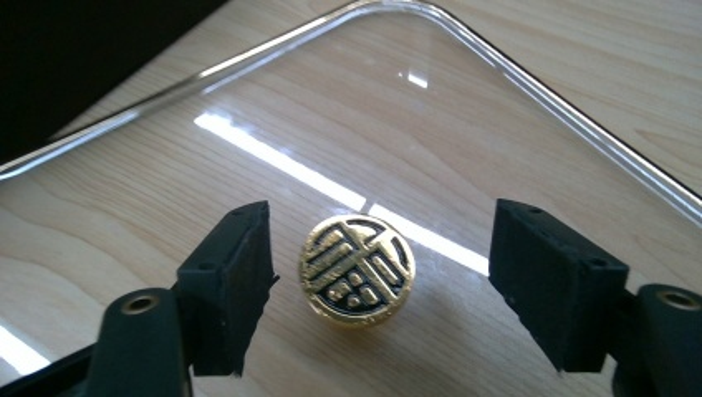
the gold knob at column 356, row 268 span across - 3.3 cm.
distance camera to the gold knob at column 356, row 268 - 10.6 cm.
